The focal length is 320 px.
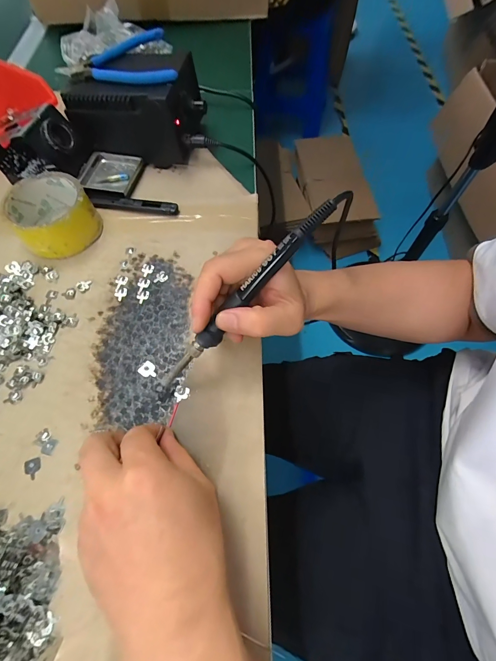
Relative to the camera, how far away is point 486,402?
270mm

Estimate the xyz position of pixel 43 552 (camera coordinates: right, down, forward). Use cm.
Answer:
(-15.2, 16.5, 23.5)

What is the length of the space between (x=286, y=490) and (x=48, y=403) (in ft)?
1.235

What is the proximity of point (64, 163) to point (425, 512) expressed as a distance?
58.0cm

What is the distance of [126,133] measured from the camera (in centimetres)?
40.3

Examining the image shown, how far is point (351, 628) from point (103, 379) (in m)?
0.369

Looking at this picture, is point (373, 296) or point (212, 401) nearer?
point (212, 401)

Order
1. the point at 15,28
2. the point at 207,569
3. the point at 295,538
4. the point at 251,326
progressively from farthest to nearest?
the point at 15,28
the point at 295,538
the point at 251,326
the point at 207,569

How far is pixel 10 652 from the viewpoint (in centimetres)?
20.8

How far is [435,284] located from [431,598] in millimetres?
325

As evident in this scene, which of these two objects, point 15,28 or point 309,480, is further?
point 15,28

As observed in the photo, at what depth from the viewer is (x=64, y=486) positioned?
259 mm

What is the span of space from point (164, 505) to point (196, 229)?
0.994ft

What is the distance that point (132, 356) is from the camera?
1.020 feet

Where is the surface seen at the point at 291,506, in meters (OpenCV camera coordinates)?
(0.066, 0.268, 0.480)

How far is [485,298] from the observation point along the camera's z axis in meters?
0.313

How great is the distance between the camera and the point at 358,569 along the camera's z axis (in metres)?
0.354

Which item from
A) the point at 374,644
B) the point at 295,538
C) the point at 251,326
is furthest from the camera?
the point at 295,538

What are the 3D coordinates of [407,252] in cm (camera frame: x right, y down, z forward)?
(48.4, -23.7, 96.1)

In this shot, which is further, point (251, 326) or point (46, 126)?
point (46, 126)

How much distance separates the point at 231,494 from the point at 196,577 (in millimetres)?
91

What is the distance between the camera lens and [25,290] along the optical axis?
0.342m

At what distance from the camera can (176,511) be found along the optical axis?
17.8 cm
